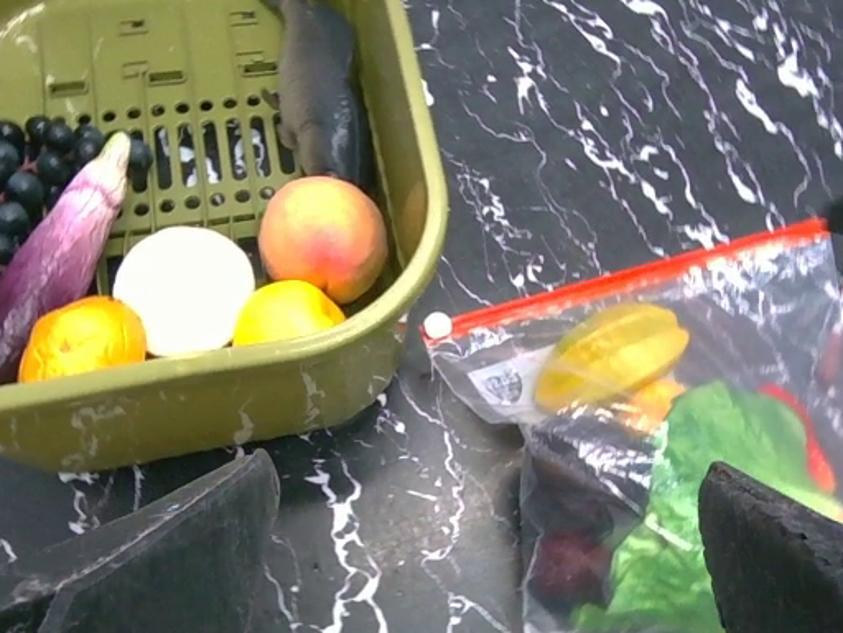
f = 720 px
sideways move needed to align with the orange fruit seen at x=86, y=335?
left by 20.0 cm
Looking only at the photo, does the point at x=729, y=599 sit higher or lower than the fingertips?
lower
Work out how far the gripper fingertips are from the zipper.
36.7 cm
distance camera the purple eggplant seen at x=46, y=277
38.0 cm
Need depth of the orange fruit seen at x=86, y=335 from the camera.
35.0 cm
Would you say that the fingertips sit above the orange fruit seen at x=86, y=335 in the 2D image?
no
